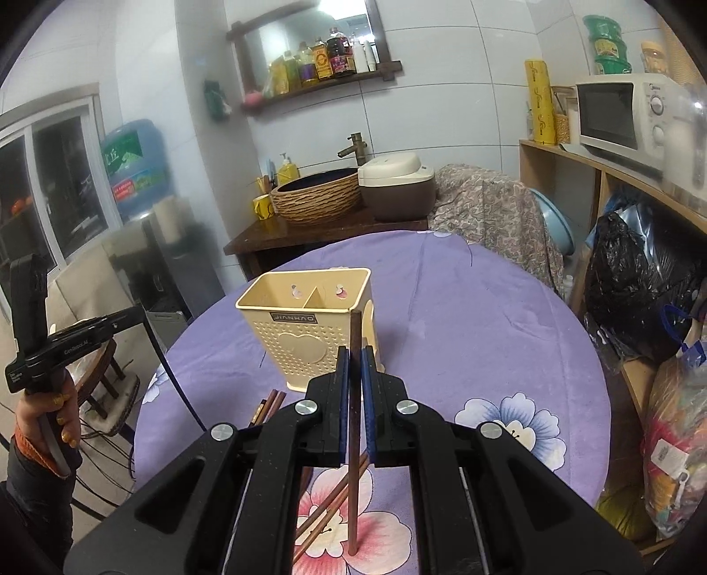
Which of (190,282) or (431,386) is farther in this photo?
(190,282)

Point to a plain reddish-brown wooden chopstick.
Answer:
(354, 398)

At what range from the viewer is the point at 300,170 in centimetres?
123.0

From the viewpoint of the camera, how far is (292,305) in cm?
34.0

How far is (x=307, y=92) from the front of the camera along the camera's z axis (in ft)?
3.170

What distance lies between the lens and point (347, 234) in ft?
2.833

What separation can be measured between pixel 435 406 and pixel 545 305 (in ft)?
0.839

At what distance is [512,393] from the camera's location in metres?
0.271

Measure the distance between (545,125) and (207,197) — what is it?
1.365 metres

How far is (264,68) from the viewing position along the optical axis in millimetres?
955

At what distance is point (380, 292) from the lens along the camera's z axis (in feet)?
1.644

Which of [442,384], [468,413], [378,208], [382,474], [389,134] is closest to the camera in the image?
[382,474]

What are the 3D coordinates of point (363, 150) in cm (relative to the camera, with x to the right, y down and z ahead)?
(3.6, -57.4, 105.4)

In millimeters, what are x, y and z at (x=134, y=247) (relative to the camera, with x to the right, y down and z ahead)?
(-866, -150, 803)

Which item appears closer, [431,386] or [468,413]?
[468,413]

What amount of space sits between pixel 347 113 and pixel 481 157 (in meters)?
0.633

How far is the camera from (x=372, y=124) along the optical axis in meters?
1.050

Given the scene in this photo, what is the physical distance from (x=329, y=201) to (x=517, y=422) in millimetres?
816
